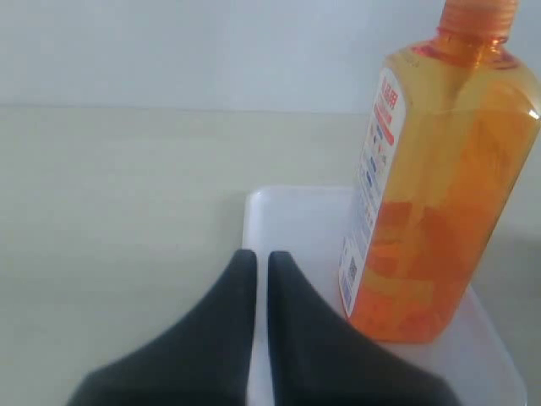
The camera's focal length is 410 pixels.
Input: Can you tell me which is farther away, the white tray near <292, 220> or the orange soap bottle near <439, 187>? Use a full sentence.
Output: As for the white tray near <292, 220> and the orange soap bottle near <439, 187>, the farther away is the white tray.
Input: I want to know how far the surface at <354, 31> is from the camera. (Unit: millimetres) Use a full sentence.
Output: The depth of the surface at <354, 31> is 628 mm.
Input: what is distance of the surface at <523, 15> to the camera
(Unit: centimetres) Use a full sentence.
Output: Looking through the camera, the surface at <523, 15> is about 61 cm away.
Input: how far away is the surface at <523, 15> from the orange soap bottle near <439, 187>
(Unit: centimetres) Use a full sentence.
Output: distance from the orange soap bottle near <439, 187> to the surface at <523, 15> is roughly 51 cm
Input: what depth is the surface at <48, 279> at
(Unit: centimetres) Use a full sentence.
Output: The surface at <48, 279> appears at a camera distance of 38 cm.
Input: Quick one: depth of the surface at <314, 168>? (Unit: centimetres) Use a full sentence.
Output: The range from the camera to the surface at <314, 168> is 56 cm.
